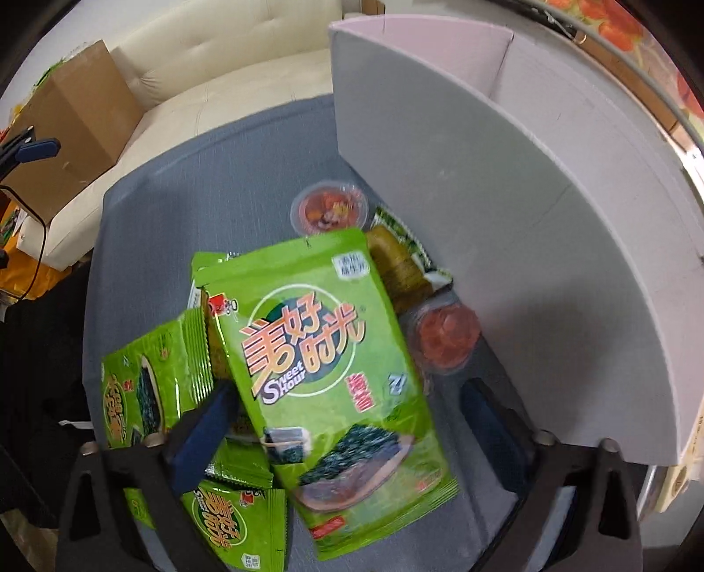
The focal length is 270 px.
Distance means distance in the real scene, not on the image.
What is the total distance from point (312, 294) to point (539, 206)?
92 mm

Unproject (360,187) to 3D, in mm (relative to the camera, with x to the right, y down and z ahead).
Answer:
(10, -90, 195)

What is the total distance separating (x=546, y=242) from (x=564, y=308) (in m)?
0.028

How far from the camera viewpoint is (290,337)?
0.332ft

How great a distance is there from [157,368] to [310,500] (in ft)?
0.335

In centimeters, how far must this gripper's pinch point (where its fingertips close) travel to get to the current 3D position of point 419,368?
5.1

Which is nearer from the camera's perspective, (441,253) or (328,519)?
(328,519)

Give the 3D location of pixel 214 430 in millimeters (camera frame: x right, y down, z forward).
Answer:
(-49, 47, 84)

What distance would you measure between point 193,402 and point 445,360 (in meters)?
0.134

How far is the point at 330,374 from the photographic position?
101 millimetres

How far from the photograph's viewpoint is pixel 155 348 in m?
0.120

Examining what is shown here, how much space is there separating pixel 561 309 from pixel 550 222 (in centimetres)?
3.6

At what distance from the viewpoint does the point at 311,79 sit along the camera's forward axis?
2.071 feet

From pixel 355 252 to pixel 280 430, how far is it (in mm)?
79

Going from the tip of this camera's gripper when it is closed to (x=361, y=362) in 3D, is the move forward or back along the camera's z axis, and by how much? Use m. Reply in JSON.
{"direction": "back", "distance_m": 0.025}

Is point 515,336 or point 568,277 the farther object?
point 515,336

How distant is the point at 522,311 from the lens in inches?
4.31

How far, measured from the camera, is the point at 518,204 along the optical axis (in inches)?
3.17

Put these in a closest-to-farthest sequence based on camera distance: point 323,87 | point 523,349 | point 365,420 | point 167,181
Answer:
1. point 365,420
2. point 523,349
3. point 167,181
4. point 323,87

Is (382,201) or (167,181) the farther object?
(167,181)

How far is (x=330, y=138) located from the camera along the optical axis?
21.4cm

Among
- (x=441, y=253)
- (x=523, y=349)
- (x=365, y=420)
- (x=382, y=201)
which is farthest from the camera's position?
(x=382, y=201)

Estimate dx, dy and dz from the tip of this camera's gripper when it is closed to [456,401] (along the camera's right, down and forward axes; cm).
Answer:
(6.7, 2.4, 2.2)

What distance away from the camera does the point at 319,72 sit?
2.119 feet

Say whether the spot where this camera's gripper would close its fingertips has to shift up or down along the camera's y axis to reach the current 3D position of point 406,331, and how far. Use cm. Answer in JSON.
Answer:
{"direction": "up", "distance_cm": 2.0}

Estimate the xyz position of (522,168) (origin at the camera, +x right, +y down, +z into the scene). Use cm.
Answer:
(5.9, -4.5, 6.9)

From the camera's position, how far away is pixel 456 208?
0.384 feet
